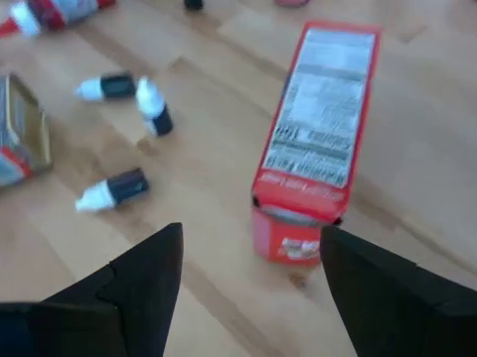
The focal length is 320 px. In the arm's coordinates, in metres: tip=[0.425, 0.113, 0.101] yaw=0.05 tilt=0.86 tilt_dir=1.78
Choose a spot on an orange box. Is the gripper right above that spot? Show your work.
Orange box: at (303, 179)
Going straight down, the gripper lands at: (269, 288)
Error right in the picture ≈ 0.021 m
Error up in the picture ≈ 0.030 m
Picture right, in the arm's axes = (cos(yaw), sin(yaw)) = (cos(0.05), sin(0.05)) = (0.999, 0.050)
Picture up, in the arm's axes = (-sin(yaw), cos(yaw)) = (-0.050, 0.999)
Move = error right × picture right + error up × picture up = 0.021 × (0.999, 0.050) + 0.030 × (-0.050, 0.999) = (0.019, 0.031) m
Target = tip + move = (0.425, 0.113) + (0.019, 0.031) = (0.444, 0.144) m
Distance to move = √(0.019² + 0.031²) = 0.036 m
Lined up (within 0.02 m)? 0.036 ≥ 0.02, so no
